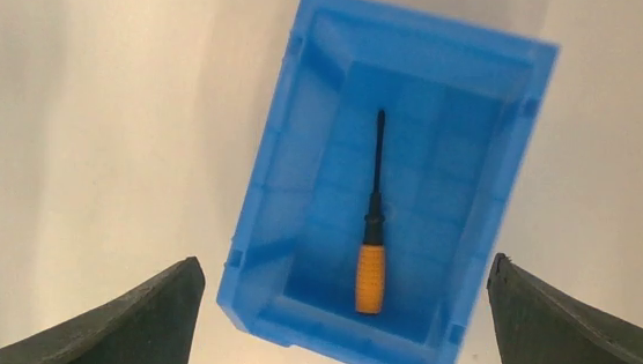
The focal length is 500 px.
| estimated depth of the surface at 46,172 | 0.470 metres |
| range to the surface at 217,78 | 0.434 metres |
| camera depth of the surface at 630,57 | 0.361 metres |
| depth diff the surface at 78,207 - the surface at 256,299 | 0.109 metres |
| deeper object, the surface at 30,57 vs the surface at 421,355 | the surface at 30,57 |
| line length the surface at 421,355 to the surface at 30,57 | 0.434 metres |
